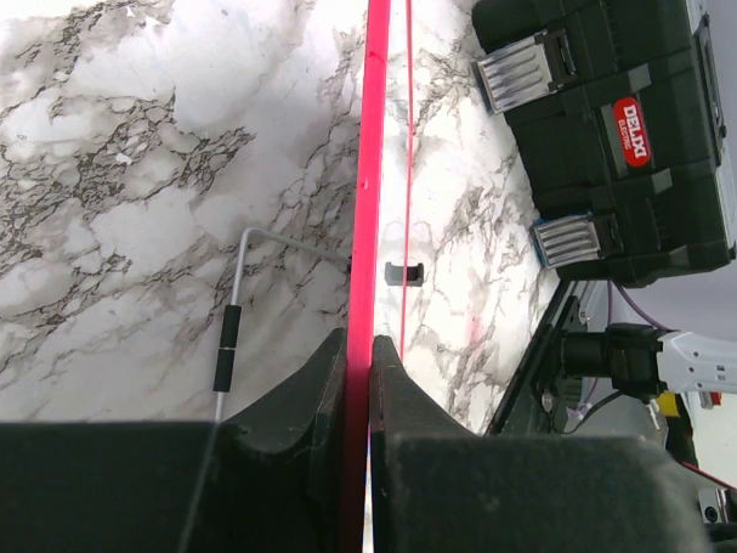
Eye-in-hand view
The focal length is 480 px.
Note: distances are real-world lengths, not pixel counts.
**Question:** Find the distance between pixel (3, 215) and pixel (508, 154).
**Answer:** 53.2 cm

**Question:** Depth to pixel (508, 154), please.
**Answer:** 60.5 cm

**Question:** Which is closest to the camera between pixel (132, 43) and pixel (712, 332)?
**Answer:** pixel (132, 43)

